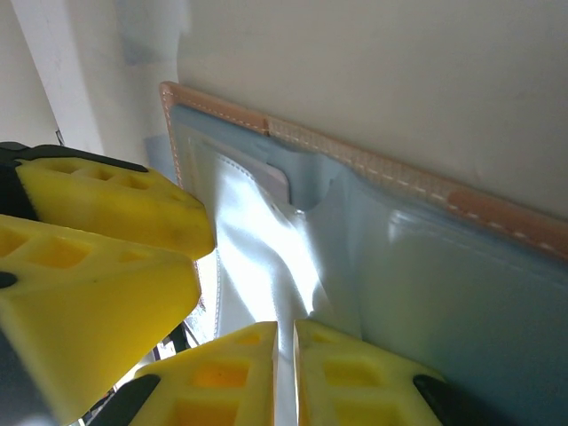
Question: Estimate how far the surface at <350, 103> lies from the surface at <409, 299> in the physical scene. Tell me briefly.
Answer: approx 0.036 m

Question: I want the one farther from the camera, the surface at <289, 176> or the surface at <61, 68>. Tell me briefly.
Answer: The surface at <61, 68> is farther.

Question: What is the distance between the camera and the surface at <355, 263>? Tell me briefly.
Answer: The camera is 0.069 m from the surface at <355, 263>.

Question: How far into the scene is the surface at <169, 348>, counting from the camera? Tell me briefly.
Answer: Around 0.301 m.

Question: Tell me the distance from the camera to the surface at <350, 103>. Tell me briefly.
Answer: About 0.061 m from the camera.

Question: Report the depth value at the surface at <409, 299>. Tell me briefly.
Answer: Somewhere near 0.062 m.

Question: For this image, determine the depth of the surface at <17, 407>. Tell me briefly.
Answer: 0.070 m from the camera.

